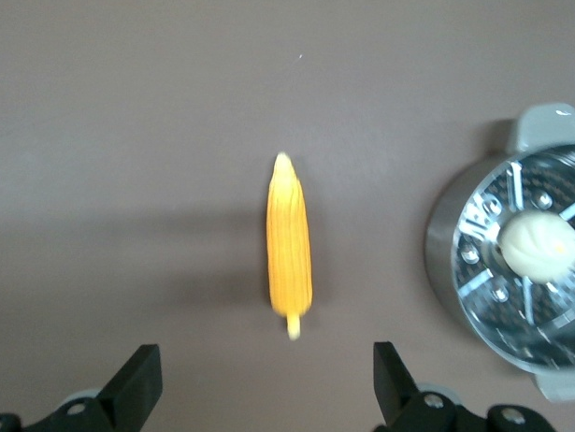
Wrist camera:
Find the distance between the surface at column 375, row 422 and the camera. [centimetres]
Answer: About 44.7 centimetres.
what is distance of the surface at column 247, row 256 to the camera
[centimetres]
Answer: It's roughly 43.2 centimetres from the lens.
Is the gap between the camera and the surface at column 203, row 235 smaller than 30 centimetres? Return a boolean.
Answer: false
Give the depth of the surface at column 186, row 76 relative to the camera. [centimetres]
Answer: About 41.4 centimetres from the camera.
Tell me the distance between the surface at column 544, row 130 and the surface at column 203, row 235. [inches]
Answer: My estimate is 14.9 inches.
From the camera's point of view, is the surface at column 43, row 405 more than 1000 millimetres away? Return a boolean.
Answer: false
